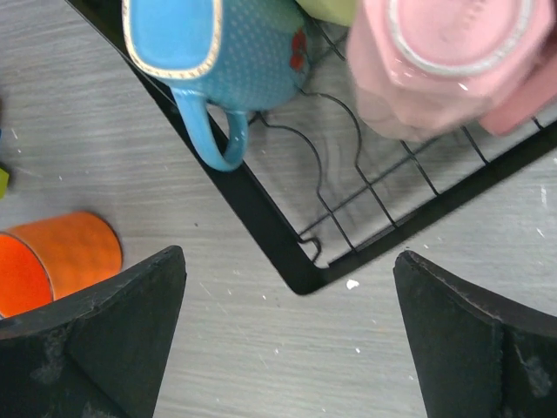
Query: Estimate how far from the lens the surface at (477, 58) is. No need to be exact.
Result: about 0.13 m
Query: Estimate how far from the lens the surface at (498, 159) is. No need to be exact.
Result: about 0.22 m
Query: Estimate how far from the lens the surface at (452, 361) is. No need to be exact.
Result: about 0.09 m
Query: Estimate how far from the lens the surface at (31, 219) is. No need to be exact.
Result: about 0.42 m
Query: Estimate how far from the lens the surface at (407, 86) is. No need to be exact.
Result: about 0.14 m
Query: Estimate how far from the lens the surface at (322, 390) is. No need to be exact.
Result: about 0.35 m
